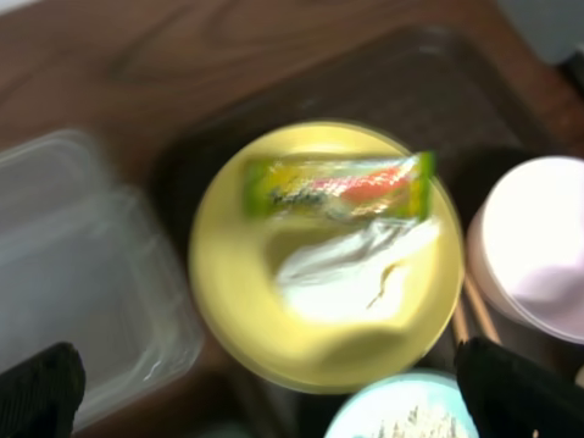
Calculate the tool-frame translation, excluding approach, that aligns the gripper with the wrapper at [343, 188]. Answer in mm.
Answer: Right by 56 mm / down by 33 mm
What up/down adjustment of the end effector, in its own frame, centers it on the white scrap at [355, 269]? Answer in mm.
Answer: Down by 71 mm
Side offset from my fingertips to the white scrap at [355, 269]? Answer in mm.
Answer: Right by 59 mm
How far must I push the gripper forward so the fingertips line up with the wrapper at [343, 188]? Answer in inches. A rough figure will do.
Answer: 8 in
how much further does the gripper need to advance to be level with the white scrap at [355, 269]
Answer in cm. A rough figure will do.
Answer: 15 cm
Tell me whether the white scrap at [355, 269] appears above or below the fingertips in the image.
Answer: Above
